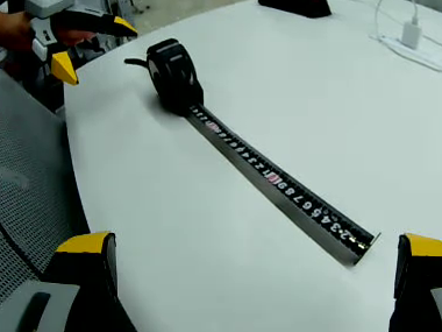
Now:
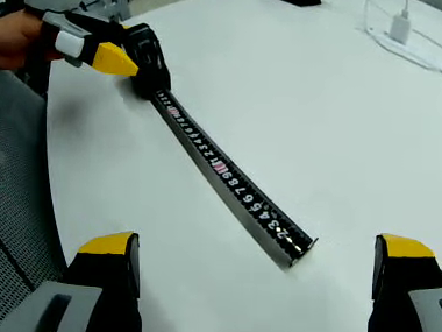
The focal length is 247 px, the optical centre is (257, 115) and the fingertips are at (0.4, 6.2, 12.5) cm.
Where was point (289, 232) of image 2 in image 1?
[351, 232]
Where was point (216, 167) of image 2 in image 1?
[270, 178]
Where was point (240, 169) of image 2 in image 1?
[293, 178]
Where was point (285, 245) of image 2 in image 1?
[349, 244]
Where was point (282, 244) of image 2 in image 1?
[346, 243]
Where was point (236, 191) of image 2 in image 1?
[295, 200]
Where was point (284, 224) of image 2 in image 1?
[345, 225]
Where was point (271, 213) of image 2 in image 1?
[332, 217]
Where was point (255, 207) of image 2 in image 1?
[315, 213]
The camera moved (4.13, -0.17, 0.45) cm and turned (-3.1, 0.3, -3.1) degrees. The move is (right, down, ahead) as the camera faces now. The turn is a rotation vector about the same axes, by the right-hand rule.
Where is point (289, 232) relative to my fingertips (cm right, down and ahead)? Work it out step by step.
In image 1: (351, 232)
Lens distortion: too large to triangulate
Estimated depth ≈ 16.1 cm
Right of the camera ≈ 2.3 cm
Down from the camera ≈ 8.3 cm
From the fingertips = (right, down, depth) - fingertips = (2.3, 8.3, 16.1) - (0.4, 6.2, 12.5) = (1.9, 2.1, 3.6) cm
Between the fingers? no
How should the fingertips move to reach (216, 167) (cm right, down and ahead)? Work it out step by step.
In image 1: (270, 178)
Lens distortion: small
Corrected for the turn = (270, 178) rotated by (3.1, -0.3, 3.1) degrees = (266, 165)
Parallax in x = 266 - 216 = 50 px
Pixels from centre = 266 - 257 = 9 px
Depth = (focal length · move right - pixels from centre · move ahead) / parallax = (247 · 4.13 - 9 · 0.45) / 50 = (1020.11 - 4.05) / 50 = 1016.06 / 50 = 20.3 cm
Right of the camera = (x - centre x) · depth / focal length = (216 - 257) · 20.3 / 247 = -3.4 cm
Down from the camera = (y - centre y) · depth / focal length = (167 - 115) · 20.3 / 247 = 4.3 cm
From the fingertips = (right, down, depth) - fingertips = (-3.4, 4.3, 20.3) - (0.4, 6.2, 12.5) = (-3.8, -1.9, 7.8) cm
Between the fingers? no
